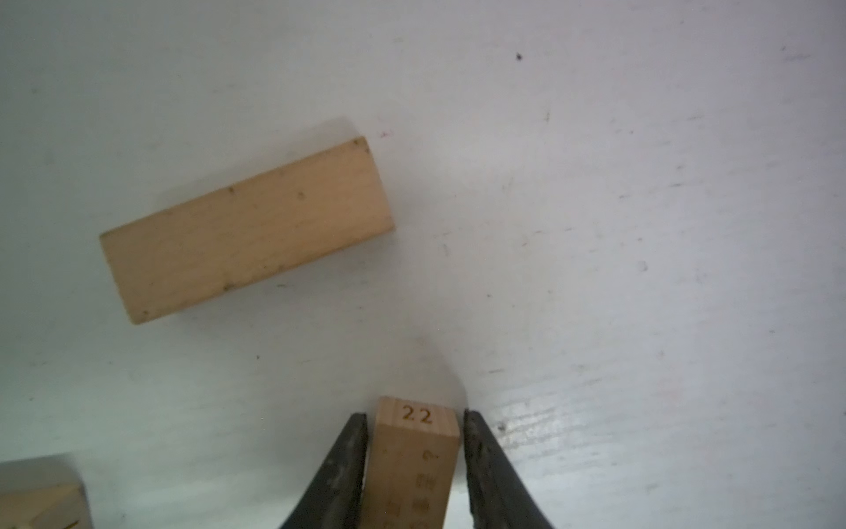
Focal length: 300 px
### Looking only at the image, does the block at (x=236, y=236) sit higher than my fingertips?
yes

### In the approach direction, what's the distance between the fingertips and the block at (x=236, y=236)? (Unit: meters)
0.012

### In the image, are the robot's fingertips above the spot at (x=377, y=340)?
no

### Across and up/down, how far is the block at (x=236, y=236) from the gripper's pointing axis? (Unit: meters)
0.050 left and 0.057 up

